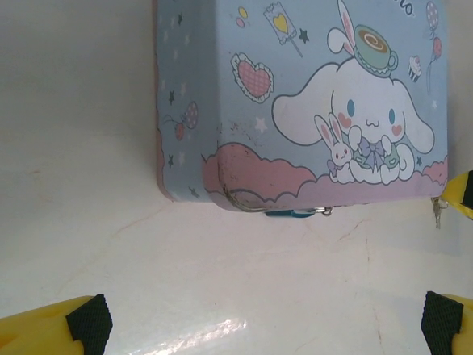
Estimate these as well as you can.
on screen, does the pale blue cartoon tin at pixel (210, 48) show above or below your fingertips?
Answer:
above
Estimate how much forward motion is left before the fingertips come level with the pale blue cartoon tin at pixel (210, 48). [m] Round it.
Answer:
0.05 m
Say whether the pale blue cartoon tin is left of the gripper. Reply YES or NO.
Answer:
YES
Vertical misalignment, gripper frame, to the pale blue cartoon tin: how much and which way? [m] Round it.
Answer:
up: 0.07 m
